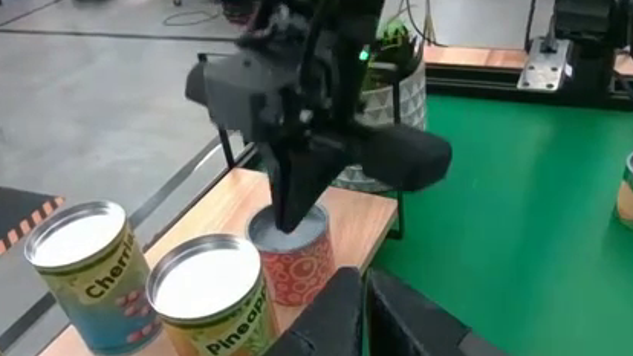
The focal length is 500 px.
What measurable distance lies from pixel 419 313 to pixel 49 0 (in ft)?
20.323

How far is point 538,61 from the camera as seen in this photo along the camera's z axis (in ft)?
2.347

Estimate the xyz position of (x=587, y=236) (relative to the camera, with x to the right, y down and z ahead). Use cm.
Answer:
(25.6, 5.5, 46.2)

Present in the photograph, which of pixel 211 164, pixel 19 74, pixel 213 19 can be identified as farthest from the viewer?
pixel 213 19

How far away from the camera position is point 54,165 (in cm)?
255.6

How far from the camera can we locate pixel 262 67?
0.278m

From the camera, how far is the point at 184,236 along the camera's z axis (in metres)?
0.470

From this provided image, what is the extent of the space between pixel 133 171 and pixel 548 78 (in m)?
2.106

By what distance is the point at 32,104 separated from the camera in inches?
127.59

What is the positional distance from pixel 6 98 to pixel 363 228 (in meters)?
3.670

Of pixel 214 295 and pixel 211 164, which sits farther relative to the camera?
pixel 211 164

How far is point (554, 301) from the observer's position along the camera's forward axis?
40.7 centimetres

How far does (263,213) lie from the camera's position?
0.384 m

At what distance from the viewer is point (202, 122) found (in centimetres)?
272.2

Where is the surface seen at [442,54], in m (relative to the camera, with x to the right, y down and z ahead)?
(0.206, -0.202, 0.818)

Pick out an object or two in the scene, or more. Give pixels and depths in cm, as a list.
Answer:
- shorter orange-sided can (294,252): 35.7 cm

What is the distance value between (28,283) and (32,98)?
1.916 metres

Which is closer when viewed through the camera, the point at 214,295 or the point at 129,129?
the point at 214,295
